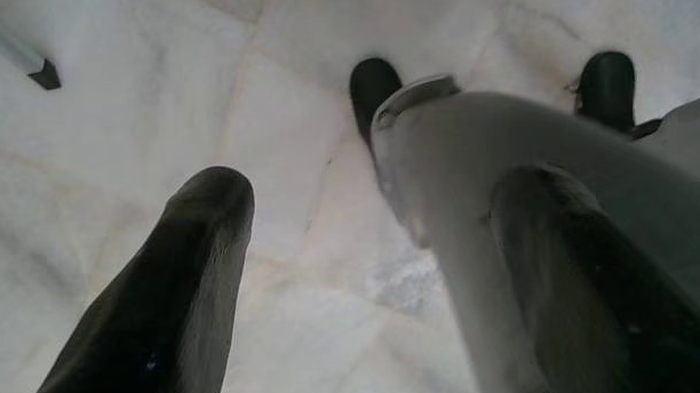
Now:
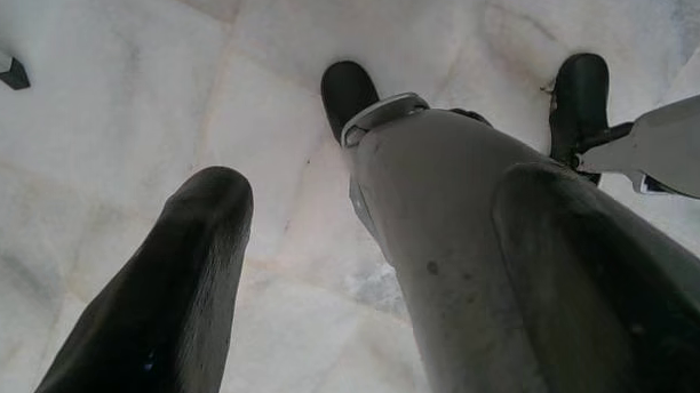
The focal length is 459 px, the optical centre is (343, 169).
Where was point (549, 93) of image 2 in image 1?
[573, 91]
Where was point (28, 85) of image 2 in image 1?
[58, 85]
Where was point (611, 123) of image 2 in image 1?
[638, 121]
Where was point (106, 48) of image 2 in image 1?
[134, 49]
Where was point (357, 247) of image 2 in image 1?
[378, 248]
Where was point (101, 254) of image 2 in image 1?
[124, 252]
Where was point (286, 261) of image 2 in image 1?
[307, 261]
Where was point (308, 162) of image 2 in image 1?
[329, 162]
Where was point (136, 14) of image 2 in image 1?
[163, 16]
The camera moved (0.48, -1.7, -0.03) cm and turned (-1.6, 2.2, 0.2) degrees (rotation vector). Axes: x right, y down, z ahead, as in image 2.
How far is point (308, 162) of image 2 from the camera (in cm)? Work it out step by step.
Match in image 1: (329, 162)
Lens distortion: small
Corrected for the turn = (329, 162) rotated by (1.6, -2.2, -0.2) degrees = (311, 149)
Shift in y = 149 - 162 = -13 px
Pixels from centre = 149 - 169 = -20 px
Depth = (focal length * move down - pixels from centre * move ahead) / shift = (459 * (-1.7) - (-20) * (-0.03)) / (-13) = (-780.3 - 0.6) / (-13) = -780.9 / (-13) = 60.1 cm
